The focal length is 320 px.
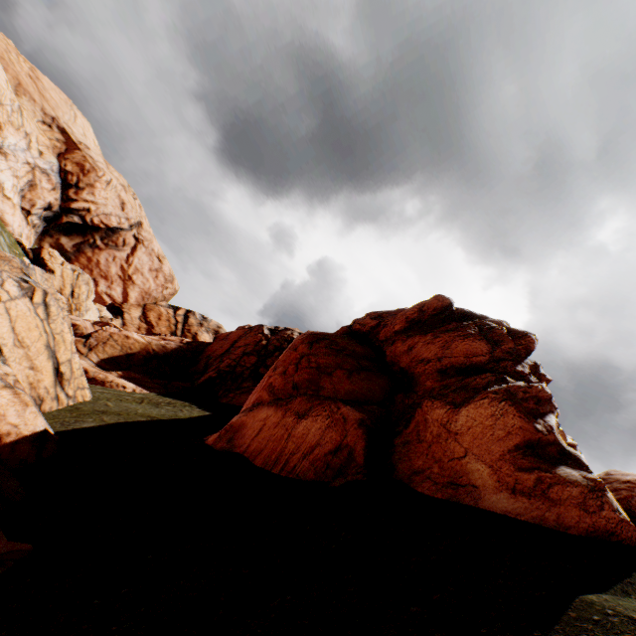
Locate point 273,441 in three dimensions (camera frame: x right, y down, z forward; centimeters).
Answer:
(-148, 415, 1066)

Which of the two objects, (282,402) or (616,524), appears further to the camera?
(282,402)

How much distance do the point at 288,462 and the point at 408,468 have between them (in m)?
3.76

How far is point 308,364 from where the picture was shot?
1267cm

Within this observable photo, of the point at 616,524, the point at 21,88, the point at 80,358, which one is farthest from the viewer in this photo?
the point at 21,88

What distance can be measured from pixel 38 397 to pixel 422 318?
17.5 metres

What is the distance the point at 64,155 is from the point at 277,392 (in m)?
52.9

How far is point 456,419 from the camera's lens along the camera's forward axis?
773cm

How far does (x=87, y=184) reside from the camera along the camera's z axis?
149ft

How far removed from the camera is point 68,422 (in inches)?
571

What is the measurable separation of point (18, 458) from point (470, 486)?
44.6 ft

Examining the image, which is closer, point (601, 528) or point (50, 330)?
point (601, 528)

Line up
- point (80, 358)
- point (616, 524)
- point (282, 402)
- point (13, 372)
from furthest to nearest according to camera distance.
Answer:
point (80, 358) > point (13, 372) > point (282, 402) > point (616, 524)

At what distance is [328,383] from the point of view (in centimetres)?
1224

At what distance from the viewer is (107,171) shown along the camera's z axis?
49250 millimetres

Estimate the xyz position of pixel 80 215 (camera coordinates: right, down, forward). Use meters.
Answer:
(-34.31, -14.89, 46.03)

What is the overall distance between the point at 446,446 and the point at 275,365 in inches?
329

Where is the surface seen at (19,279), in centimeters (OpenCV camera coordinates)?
(-1400, -179, 1491)

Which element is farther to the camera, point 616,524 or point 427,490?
point 427,490

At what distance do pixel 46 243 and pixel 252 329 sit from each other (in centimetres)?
3531

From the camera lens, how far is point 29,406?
39.1ft

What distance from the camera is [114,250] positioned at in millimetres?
52469

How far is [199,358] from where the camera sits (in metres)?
34.4
